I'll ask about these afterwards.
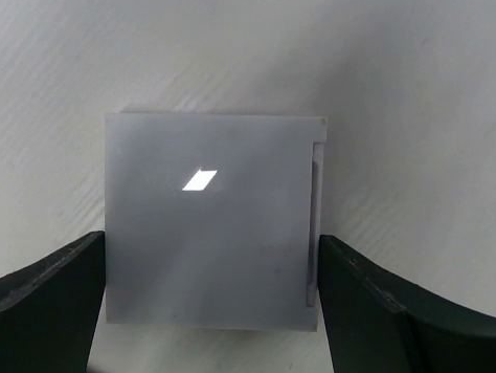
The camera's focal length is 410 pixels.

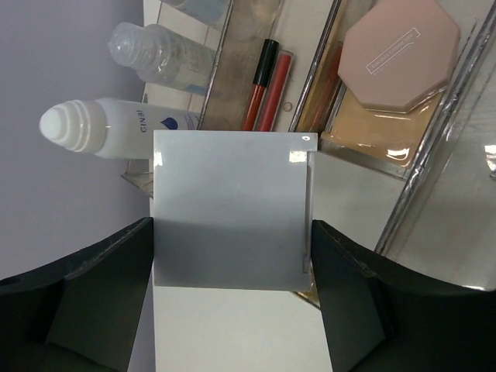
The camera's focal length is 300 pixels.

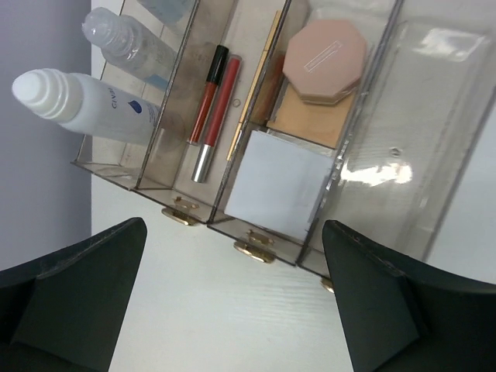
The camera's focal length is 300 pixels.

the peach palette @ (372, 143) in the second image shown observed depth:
22 cm
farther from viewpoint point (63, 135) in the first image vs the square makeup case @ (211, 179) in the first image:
point (63, 135) in the first image
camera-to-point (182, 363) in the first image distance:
17 cm
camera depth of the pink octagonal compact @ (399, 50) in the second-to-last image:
18 cm
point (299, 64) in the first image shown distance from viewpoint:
14 cm
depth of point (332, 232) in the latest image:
13 cm
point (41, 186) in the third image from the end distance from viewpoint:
15 cm
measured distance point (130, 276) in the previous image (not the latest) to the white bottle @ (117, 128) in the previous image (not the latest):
12 cm
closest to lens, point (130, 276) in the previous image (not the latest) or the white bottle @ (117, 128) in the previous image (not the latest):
point (130, 276) in the previous image (not the latest)
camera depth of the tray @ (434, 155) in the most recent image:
26 cm
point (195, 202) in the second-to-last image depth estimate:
14 cm
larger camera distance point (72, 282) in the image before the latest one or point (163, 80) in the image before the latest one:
point (163, 80) in the image before the latest one
